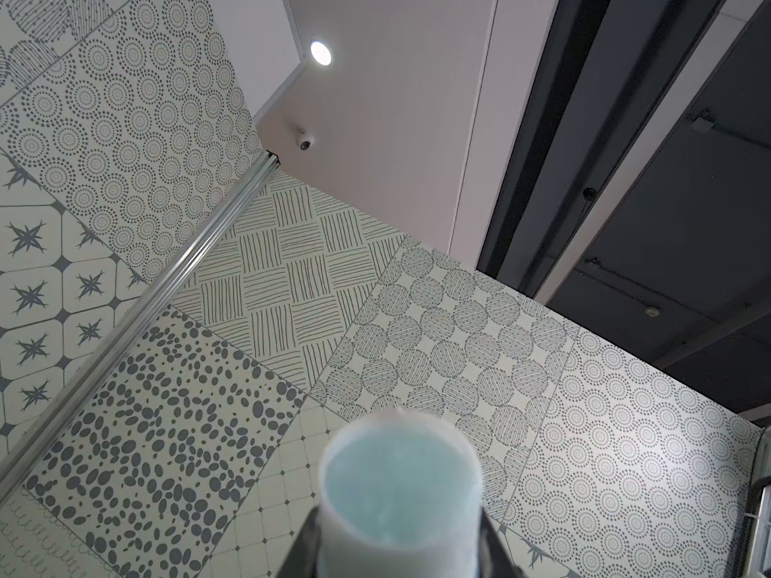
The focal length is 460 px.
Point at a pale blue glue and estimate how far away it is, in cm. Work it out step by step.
Position in the image: (397, 481)
Endpoints: (350, 524), (451, 446)
Span in the image = √((451 - 350)² + (524 - 446)²) = 128 px
Actual span ≈ 1.8 cm
Distance from the camera = focal length × actual span / span in the image = 460 × 1.8 / 128 = 6.5 cm
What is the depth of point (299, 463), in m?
0.73
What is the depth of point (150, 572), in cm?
67.0
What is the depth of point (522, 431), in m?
0.76
